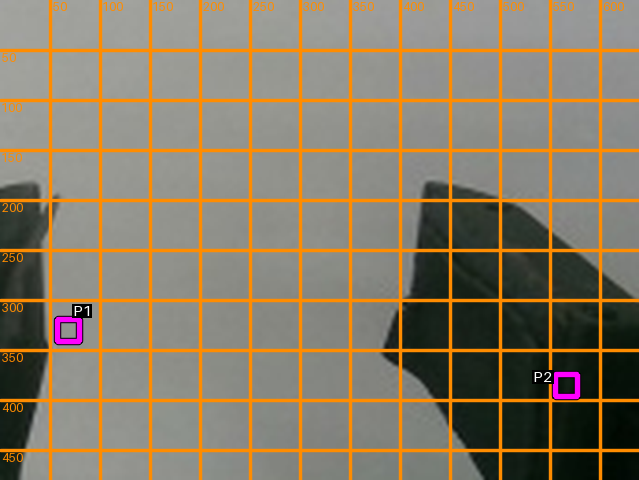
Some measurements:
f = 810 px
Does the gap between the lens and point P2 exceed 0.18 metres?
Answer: No.
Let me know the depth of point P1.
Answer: 0.178 metres.
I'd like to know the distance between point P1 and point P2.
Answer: 0.128 metres.
